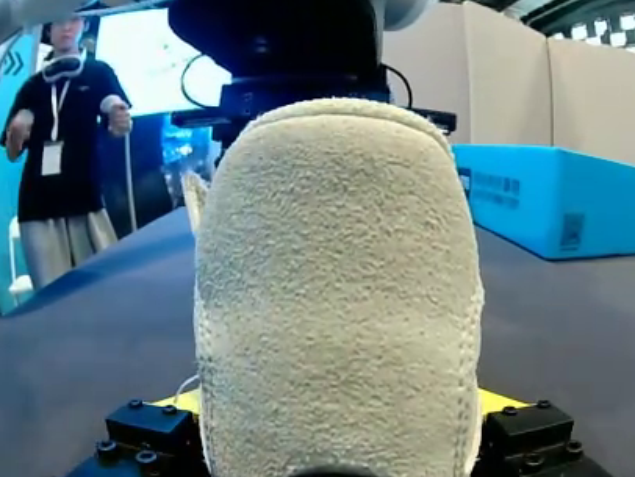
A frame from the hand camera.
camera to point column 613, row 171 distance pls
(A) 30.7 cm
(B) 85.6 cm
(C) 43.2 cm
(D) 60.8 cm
A

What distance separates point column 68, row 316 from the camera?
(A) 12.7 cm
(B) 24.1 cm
B

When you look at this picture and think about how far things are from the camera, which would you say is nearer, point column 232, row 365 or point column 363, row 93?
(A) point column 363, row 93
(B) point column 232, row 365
B

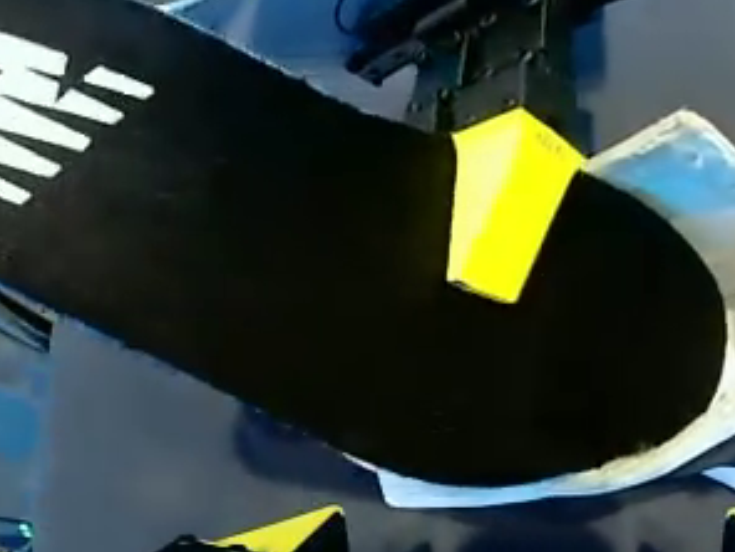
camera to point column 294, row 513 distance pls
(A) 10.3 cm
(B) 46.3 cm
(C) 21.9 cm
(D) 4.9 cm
C

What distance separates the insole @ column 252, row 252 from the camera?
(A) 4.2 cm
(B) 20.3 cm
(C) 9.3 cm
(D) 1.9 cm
C

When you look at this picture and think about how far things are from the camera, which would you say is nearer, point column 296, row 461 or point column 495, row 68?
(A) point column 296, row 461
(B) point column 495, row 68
B

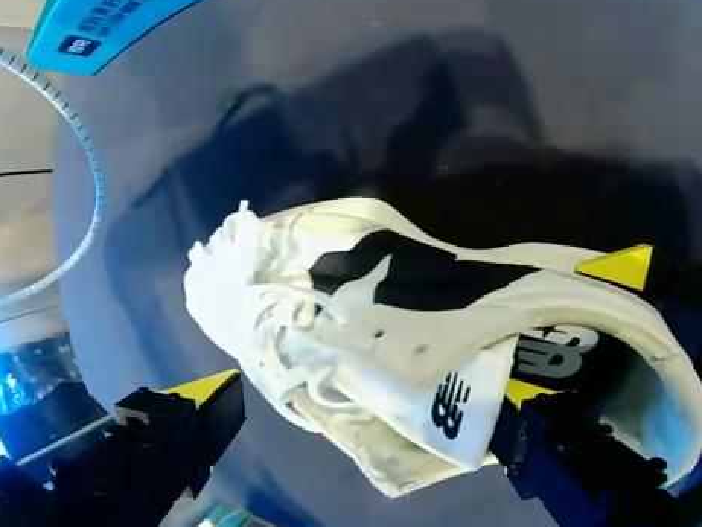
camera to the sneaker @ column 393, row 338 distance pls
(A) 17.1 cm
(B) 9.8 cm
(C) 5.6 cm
B

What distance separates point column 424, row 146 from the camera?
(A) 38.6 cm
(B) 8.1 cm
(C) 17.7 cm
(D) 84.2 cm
C

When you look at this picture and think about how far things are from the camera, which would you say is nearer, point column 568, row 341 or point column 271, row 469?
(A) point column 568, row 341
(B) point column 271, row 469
A

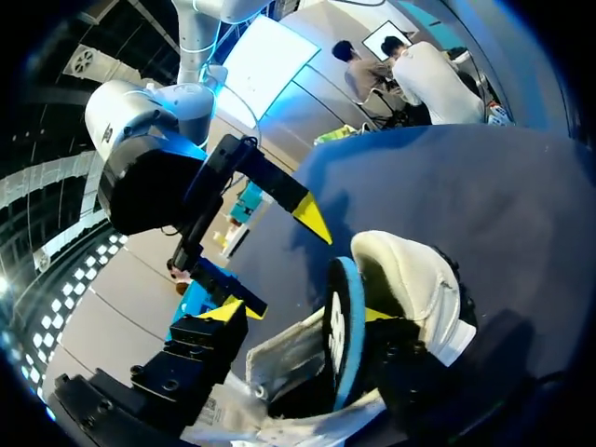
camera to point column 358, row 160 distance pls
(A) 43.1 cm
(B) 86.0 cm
A

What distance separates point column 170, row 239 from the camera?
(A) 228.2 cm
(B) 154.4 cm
A

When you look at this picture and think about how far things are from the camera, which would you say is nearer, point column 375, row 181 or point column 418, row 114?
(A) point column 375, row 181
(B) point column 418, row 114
A

